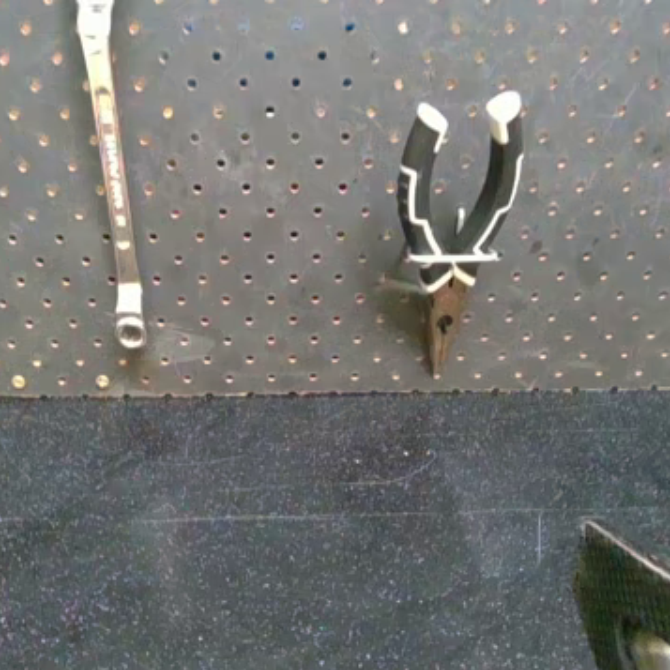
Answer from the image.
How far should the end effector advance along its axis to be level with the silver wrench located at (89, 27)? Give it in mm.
230 millimeters
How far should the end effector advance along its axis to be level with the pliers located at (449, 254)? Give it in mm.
236 millimeters
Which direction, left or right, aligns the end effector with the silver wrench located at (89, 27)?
left
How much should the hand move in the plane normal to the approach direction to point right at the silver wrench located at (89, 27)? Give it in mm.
95 millimeters to the left; 78 millimeters up
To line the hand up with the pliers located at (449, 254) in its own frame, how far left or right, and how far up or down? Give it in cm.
8 centimeters to the right; 3 centimeters down
